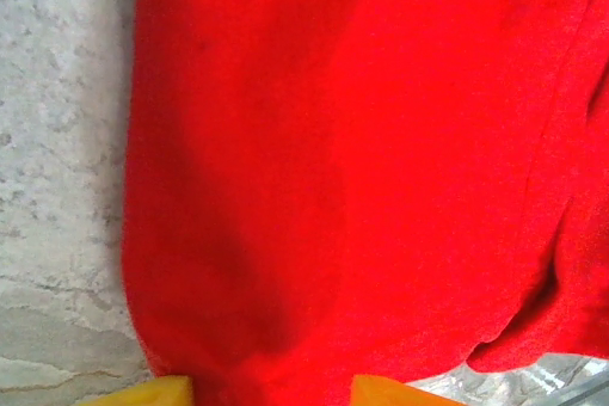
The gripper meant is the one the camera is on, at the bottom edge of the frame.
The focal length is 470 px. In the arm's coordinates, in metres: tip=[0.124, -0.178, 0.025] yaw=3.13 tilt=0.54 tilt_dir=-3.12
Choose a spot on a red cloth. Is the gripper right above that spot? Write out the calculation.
Red cloth: pixel (386, 153)
Where the gripper would land: (252, 376)
Gap right in the picture ≈ 0.036 m
Gap up in the picture ≈ 0.042 m
Picture right, in the arm's axes = (cos(yaw), sin(yaw)) = (cos(3.13), sin(3.13)) = (-1.000, 0.012)
Picture up, in the arm's axes = (-sin(yaw), cos(yaw)) = (-0.012, -1.000)
Move = gap right * picture right + gap up * picture up = 0.036 * (-1.000, 0.012) + 0.042 * (-0.012, -1.000) = (-0.037, -0.042) m
Goal = tip + move = (0.124, -0.178) + (-0.037, -0.042) = (0.087, -0.220) m
Distance to move = sqrt((-0.037)^2 + (-0.042)^2) = 0.056 m
Lined up (within 0.02 m)? 0.056 >= 0.02, so no
